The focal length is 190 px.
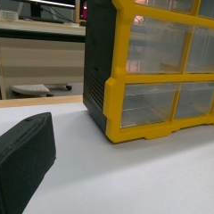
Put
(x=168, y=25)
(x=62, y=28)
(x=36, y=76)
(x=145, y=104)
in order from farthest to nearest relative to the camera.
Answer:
1. (x=36, y=76)
2. (x=62, y=28)
3. (x=145, y=104)
4. (x=168, y=25)

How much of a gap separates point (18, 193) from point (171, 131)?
33.8 cm

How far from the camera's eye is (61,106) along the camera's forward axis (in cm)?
44.9

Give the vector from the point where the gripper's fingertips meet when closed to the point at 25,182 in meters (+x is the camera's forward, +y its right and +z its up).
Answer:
(-0.041, -0.050, -0.019)

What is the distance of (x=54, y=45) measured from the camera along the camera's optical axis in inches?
58.23

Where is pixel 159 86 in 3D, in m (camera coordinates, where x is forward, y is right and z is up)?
(0.313, 0.088, 0.035)

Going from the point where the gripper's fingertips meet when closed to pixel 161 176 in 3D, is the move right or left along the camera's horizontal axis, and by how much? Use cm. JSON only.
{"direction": "right", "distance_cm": 5.6}

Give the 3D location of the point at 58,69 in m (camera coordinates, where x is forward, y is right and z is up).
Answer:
(1.559, -0.374, 0.289)

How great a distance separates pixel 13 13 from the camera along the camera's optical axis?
1.193 metres

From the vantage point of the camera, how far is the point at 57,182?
247 millimetres

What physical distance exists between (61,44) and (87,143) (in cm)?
131.4

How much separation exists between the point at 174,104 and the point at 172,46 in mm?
109

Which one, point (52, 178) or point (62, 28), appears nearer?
point (52, 178)

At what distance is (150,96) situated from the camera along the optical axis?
0.333 meters

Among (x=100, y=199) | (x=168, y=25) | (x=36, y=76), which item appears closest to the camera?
(x=100, y=199)

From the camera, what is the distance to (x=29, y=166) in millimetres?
73

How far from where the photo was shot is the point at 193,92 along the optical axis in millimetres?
372

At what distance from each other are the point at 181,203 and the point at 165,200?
19 mm

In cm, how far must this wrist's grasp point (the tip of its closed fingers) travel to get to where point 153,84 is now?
20.8

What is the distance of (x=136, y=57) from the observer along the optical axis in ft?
0.930

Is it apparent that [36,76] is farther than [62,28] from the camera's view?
Yes

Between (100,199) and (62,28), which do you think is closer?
(100,199)

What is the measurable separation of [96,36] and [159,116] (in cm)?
18.1

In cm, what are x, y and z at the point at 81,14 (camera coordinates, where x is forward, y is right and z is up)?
(163.9, -20.7, 77.0)

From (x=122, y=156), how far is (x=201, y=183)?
0.120 m

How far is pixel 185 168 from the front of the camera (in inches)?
11.07

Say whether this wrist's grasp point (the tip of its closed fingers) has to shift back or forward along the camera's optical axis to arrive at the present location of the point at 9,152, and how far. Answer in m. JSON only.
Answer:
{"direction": "back", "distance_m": 0.049}
